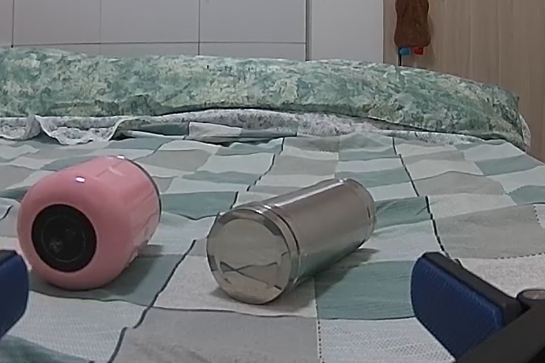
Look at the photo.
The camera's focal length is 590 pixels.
**Question:** If you flipped this picture across its vertical axis, on which side of the steel cup @ 288,239 would the pink cup @ 91,231 be: left or right?
A) right
B) left
**Answer:** A

**Question:** Suppose a gust pushed the pink cup @ 91,231 leftward in the camera's view. Would that bring it nearer to the steel cup @ 288,239 side to side?
A) no
B) yes
**Answer:** A

